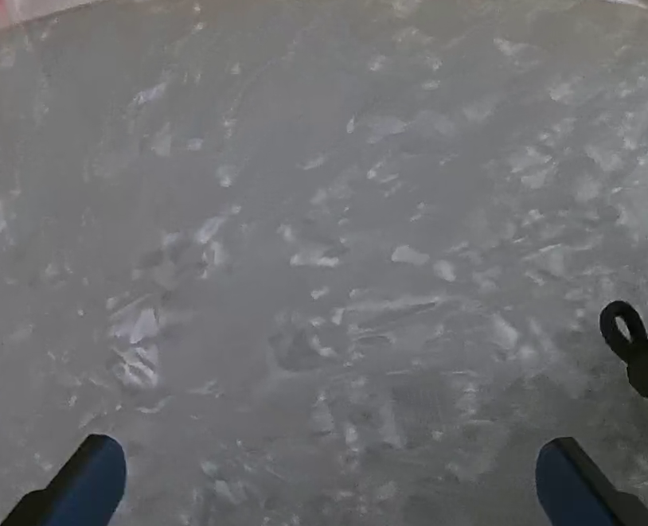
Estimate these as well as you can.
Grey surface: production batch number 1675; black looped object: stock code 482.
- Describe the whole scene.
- A grey, mottled surface with shiny, crinkled-looking patches fills almost the whole view. Two dark gripper fingertips with bluish faces reach in from the bottom corners, and a black loop-shaped object is partly visible at the right edge.
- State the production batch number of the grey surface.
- 1675
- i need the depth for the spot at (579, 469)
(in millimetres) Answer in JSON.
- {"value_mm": 87}
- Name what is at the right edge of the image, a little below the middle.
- A black loop-shaped object, partly cut off
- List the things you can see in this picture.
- Grey mottled surface, two gripper fingertips, black loop
